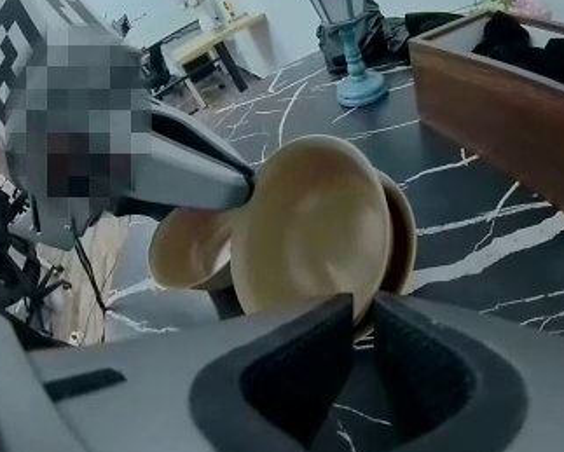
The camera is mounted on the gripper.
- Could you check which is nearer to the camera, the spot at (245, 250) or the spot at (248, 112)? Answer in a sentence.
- Of the spot at (245, 250) and the spot at (248, 112), the one in front from the camera's view is the spot at (245, 250).
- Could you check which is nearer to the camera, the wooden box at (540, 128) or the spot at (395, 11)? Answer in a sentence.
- Of the wooden box at (540, 128) and the spot at (395, 11), the one in front from the camera's view is the wooden box at (540, 128).
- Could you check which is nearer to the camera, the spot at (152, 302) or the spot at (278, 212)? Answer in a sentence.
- Of the spot at (152, 302) and the spot at (278, 212), the one in front from the camera's view is the spot at (278, 212).
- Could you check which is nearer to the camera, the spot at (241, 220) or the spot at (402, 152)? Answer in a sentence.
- Of the spot at (241, 220) and the spot at (402, 152), the one in front from the camera's view is the spot at (241, 220).
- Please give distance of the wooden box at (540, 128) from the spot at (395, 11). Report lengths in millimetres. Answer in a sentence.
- A string stretched from the wooden box at (540, 128) to the spot at (395, 11) would measure 681 mm.
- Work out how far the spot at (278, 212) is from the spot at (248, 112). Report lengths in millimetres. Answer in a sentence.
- Measured in 3D, the distance from the spot at (278, 212) to the spot at (248, 112) is 331 mm.
